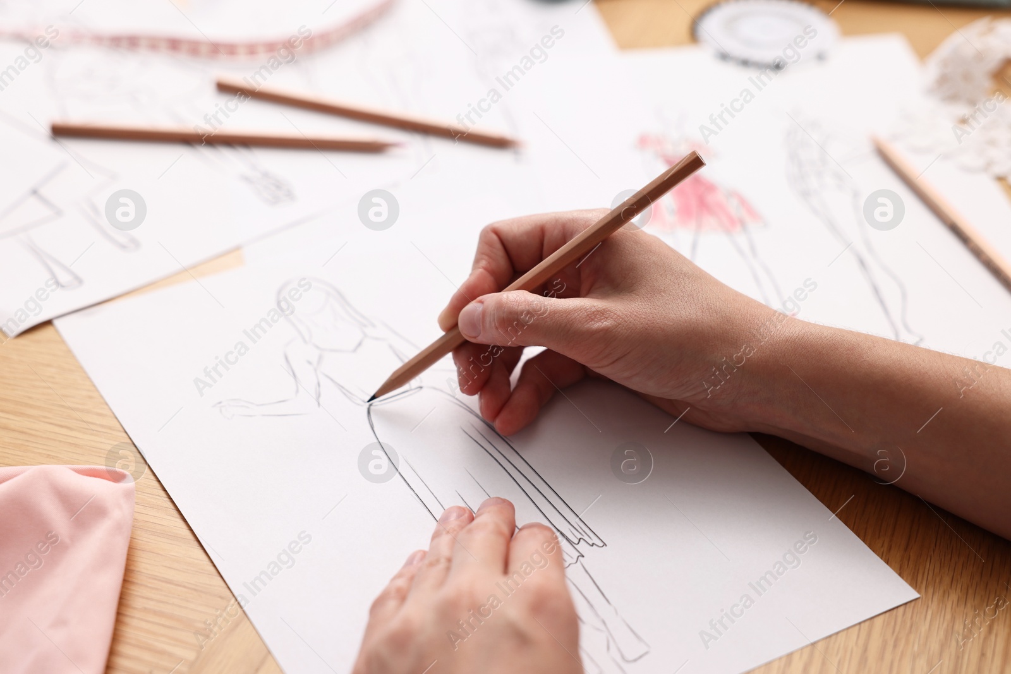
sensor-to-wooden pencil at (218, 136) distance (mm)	460
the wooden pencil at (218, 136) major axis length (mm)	170
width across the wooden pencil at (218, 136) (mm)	6
